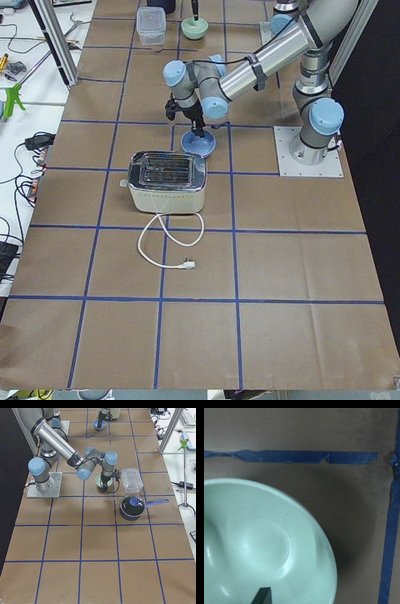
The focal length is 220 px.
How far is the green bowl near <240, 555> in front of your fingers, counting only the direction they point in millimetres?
44

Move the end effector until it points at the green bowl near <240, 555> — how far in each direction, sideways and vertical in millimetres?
87 to the left / 15 up

